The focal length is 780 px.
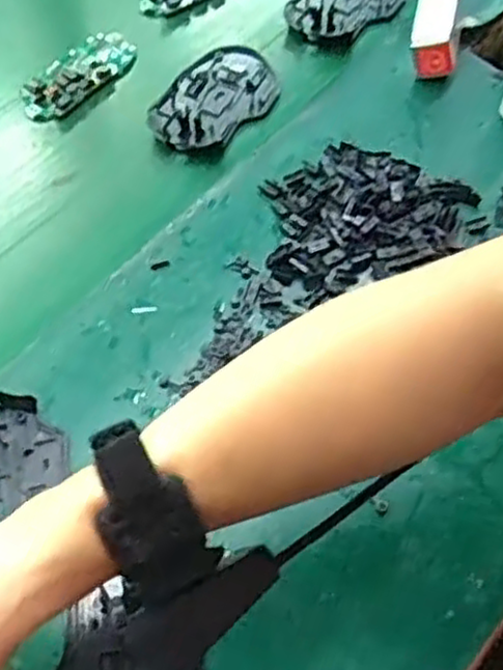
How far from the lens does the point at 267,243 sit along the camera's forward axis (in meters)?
0.500

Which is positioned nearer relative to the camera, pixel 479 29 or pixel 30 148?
pixel 30 148

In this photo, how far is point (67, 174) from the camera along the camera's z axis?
54.8 cm

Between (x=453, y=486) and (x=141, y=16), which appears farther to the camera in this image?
(x=141, y=16)

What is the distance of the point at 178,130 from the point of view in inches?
21.97

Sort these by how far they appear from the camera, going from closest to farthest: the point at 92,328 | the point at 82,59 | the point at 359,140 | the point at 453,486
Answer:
the point at 453,486
the point at 92,328
the point at 359,140
the point at 82,59

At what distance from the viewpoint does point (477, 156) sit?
0.571 m

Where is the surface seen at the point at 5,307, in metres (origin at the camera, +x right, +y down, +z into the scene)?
(-0.155, -0.017, 0.489)

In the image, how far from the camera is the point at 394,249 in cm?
49.6

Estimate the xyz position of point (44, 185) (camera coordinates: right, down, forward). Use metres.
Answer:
(-0.143, -0.102, 0.544)

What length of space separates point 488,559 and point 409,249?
7.84 inches

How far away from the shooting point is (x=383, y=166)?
0.532 metres

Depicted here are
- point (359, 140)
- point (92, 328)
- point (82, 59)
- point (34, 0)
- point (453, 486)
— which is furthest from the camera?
point (34, 0)

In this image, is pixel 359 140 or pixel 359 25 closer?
pixel 359 140

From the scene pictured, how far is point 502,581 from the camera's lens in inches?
15.16

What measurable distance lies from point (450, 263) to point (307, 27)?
377 mm

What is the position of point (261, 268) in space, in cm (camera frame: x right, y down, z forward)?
(0.6, -4.1, 49.0)

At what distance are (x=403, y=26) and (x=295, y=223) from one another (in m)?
0.231

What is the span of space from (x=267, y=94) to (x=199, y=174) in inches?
3.51

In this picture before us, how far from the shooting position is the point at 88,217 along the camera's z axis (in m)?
0.530

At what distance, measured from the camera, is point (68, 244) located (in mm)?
516

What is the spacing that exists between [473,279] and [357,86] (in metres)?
0.336

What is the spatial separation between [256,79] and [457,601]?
1.310 ft
